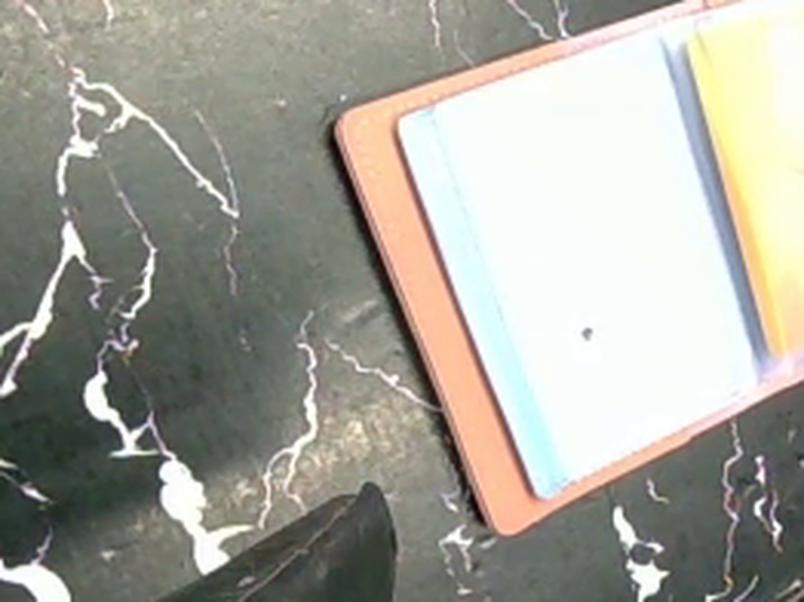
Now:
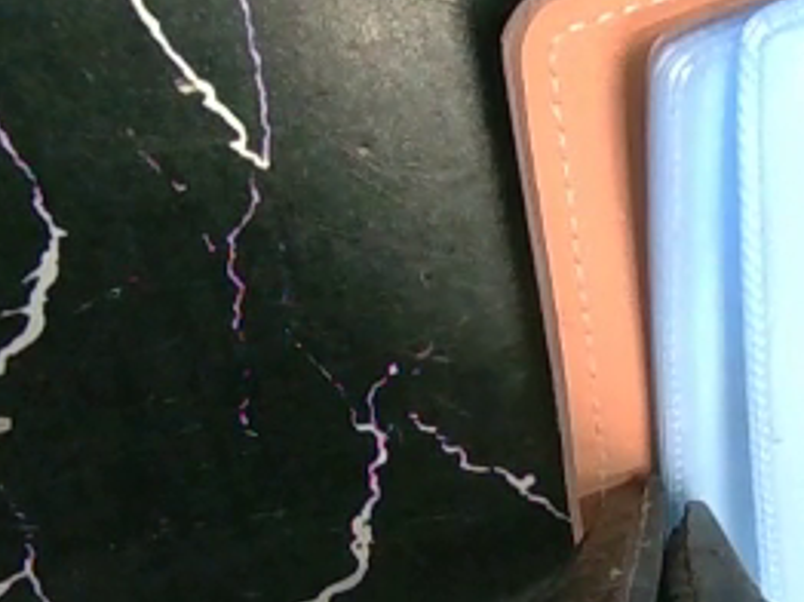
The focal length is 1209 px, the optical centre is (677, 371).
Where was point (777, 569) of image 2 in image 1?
[542, 411]
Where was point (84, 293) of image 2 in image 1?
[167, 276]
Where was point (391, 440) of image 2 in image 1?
[317, 353]
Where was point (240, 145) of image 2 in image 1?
[225, 207]
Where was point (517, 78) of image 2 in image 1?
[344, 149]
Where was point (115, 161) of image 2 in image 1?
[174, 217]
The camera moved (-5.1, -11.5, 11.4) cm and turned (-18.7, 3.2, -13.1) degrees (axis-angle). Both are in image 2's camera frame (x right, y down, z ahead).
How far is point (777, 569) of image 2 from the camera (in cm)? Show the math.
In image 1: (542, 411)
Lens distortion: small
With the camera's turn undone = (542, 411) rotated by (18.7, -3.2, 13.1) degrees = (506, -34)
Disparity in y = -34 - 569 = -603 px
Pixels from centre = -34 - 371 = -405 px
Depth = (focal length * move down - pixels from centre * move ahead) / disparity = (1209 * (-11.5) - (-405) * 11.4) / (-603) = (-13903.5 - (-4617)) / (-603) = -9286.5 / (-603) = 15.4 cm
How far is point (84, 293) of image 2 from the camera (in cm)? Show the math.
In image 1: (167, 276)
Lens distortion: small
With the camera's turn undone = (167, 276) rotated by (18.7, -3.2, 13.1) degrees = (116, -295)
Disparity in y = -295 - 293 = -588 px
Pixels from centre = -295 - 371 = -666 px
Depth = (focal length * move down - pixels from centre * move ahead) / disparity = (1209 * (-11.5) - (-666) * 11.4) / (-588) = (-13903.5 - (-7592.4)) / (-588) = -6311.1 / (-588) = 10.7 cm
